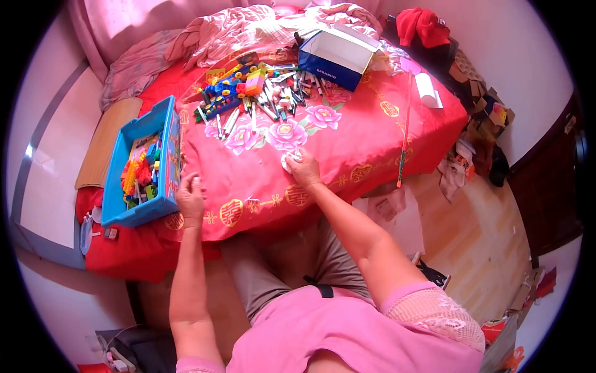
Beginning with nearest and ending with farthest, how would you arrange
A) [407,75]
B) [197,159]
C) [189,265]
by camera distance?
[189,265] < [197,159] < [407,75]

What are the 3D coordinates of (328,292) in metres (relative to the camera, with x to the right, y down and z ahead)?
(0.072, 0.262, 0.389)

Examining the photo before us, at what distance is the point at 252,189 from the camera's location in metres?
0.485

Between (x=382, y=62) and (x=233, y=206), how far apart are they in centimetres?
83.7

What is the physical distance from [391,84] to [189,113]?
800mm

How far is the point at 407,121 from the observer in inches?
21.62

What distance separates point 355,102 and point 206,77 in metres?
0.640

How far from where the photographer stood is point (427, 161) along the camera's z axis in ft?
2.258

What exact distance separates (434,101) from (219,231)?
86.3 centimetres

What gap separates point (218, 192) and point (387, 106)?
0.610 metres

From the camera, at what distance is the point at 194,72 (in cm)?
80.4

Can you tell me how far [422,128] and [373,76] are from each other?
0.960 ft

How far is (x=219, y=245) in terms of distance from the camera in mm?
520

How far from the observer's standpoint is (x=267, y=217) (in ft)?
1.580

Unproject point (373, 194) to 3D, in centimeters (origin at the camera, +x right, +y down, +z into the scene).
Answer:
(39.8, 7.4, 95.1)

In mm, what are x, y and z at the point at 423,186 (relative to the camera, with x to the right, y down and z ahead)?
(746, 35, 954)

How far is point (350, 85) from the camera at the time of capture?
0.598 meters

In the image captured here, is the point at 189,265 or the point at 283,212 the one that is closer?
the point at 189,265

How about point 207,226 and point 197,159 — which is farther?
point 197,159

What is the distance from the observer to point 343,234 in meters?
0.344

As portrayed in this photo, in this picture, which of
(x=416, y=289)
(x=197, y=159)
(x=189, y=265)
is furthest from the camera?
(x=197, y=159)

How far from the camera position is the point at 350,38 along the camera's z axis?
0.619 metres

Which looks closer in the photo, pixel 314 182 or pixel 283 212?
pixel 314 182
